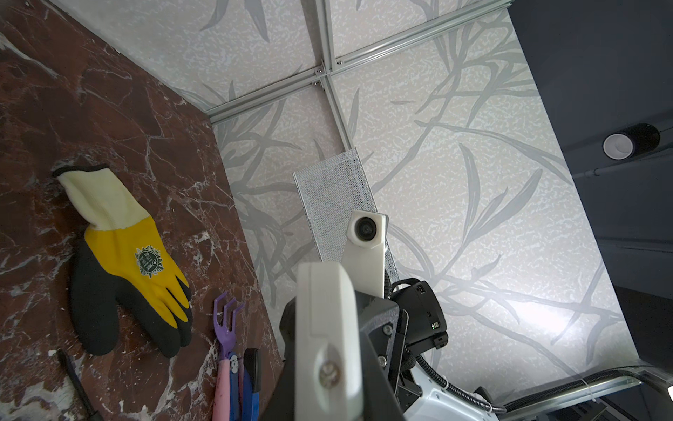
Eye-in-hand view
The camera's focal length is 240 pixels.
I'd like the distance from the camera to the spot at pixel (115, 167).
1. 335.5 cm
2. 72.9 cm
3. 34.0 cm
4. 156.4 cm
3
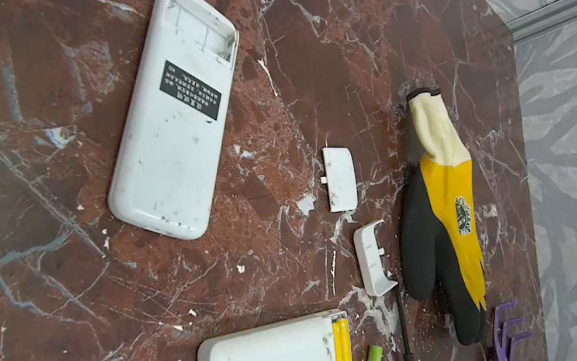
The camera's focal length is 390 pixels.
I'd like the distance from the camera to the spot at pixel (176, 217).
1. 12.5 cm
2. 32.0 cm
3. 20.0 cm
4. 7.9 cm
3
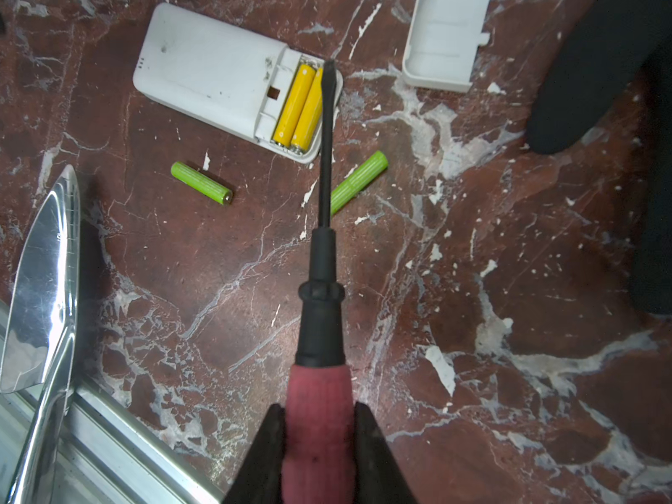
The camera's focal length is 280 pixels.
I'd like the distance from the camera to the spot at pixel (11, 143).
1. 62.8 cm
2. 21.1 cm
3. 36.5 cm
4. 12.3 cm
2
